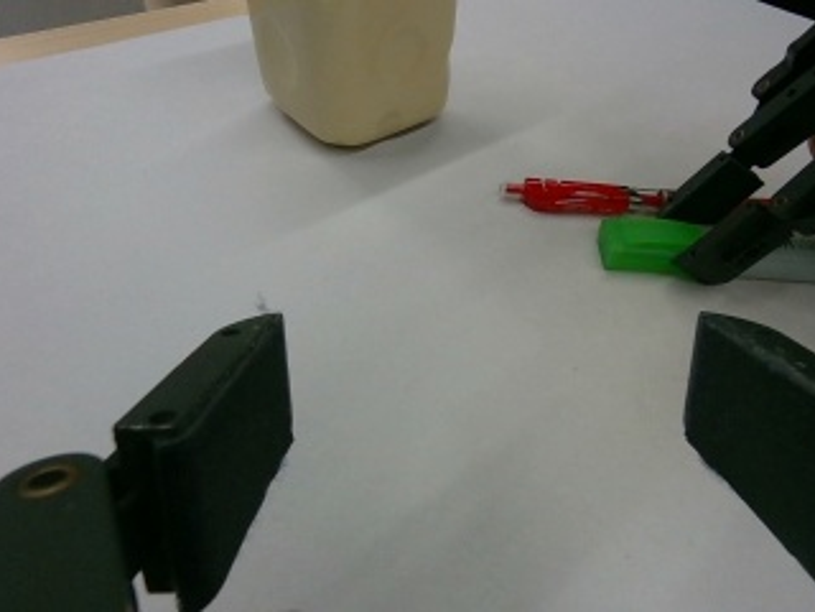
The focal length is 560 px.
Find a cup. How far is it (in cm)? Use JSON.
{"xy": [350, 65], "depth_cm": 25.0}
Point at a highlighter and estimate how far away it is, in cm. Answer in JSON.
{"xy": [643, 240], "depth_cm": 23.6}
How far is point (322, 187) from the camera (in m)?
0.267
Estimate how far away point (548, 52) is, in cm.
39.3
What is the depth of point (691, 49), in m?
0.416
